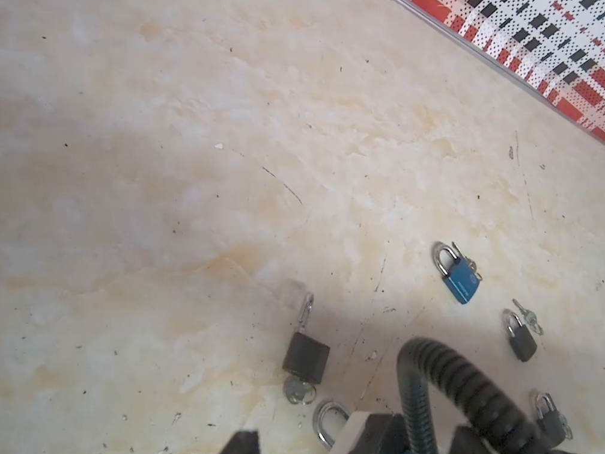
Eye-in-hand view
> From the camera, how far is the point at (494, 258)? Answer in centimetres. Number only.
48.2
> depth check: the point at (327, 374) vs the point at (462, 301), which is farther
point at (462, 301)
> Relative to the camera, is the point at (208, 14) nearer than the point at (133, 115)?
No
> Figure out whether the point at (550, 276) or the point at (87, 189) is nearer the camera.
point at (87, 189)
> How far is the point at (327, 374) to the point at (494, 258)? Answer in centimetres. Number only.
27.1
